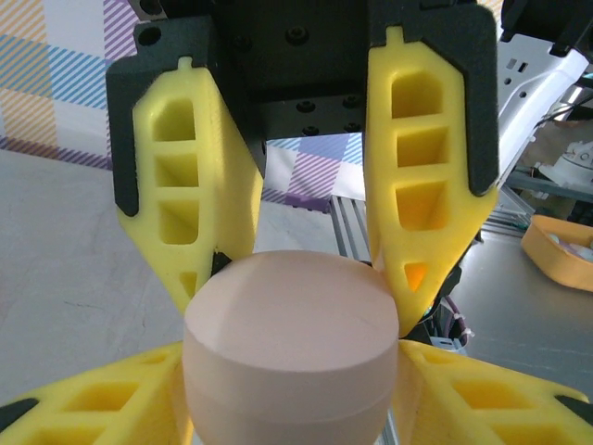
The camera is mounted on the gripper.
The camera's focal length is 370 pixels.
1. Depth reading at point (151, 173)?
[A] 1.1 in
[B] 3.4 in
[C] 1.9 in
[D] 0.6 in
B
2. Depth reading at the closed case at (291, 343)?
[A] 0.8 in
[B] 1.4 in
[C] 4.4 in
[D] 2.5 in
D
3. Depth reading at point (453, 93)?
[A] 0.4 in
[B] 0.8 in
[C] 1.5 in
[D] 3.0 in
D
4. Depth reading at point (348, 347)?
[A] 2.5 in
[B] 1.7 in
A
5. Depth reading at point (129, 104)?
[A] 6.0 in
[B] 3.4 in
B
